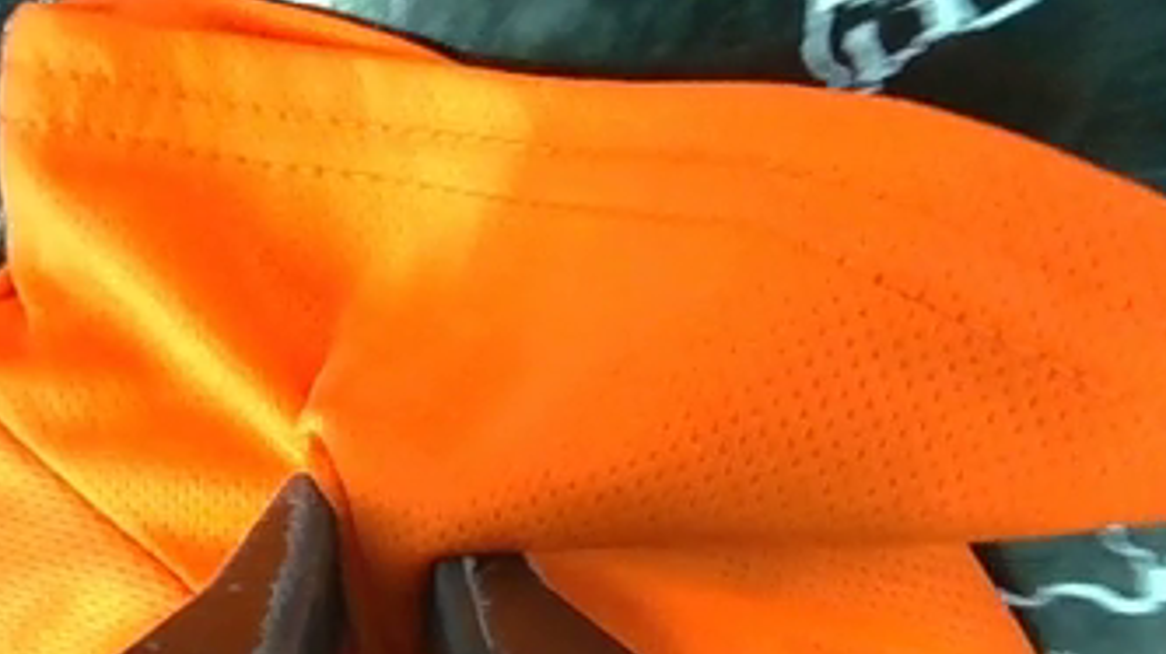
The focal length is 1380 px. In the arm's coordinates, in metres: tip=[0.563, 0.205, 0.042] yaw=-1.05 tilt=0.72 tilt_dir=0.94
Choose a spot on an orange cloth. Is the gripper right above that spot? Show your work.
Orange cloth: at (733, 347)
Spot straight below the gripper: (448, 435)
Error right in the image ≈ 0.037 m
Error up in the image ≈ 0.021 m
Image right, in the arm's axes = (cos(yaw), sin(yaw)) = (cos(-1.05), sin(-1.05)) = (0.498, -0.867)
Image up, in the arm's axes = (-sin(yaw), cos(yaw)) = (0.867, 0.498)
Move = error right × image right + error up × image up = 0.037 × (0.498, -0.867) + 0.021 × (0.867, 0.498) = (0.037, -0.022) m
Goal = tip + move = (0.563, 0.205) + (0.037, -0.022) = (0.600, 0.183) m
Distance to move = √(0.037² + (-0.022)²) = 0.043 m
Lined up (within 0.02 m)? 0.043 ≥ 0.02, so no
